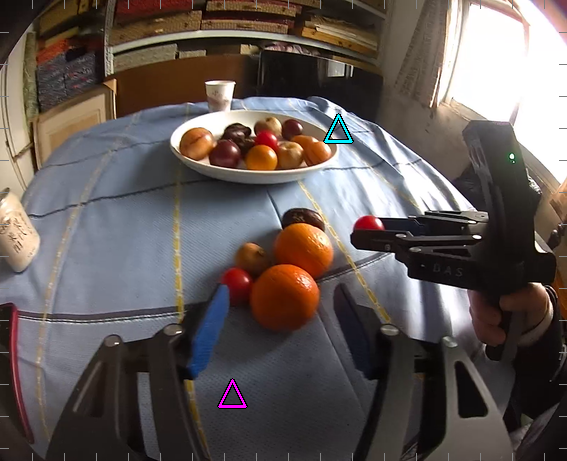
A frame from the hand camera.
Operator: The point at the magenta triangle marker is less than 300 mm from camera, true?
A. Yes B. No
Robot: A
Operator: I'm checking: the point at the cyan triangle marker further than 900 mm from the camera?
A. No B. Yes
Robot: A
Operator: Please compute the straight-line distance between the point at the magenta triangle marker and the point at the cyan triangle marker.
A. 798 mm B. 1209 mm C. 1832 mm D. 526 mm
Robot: D
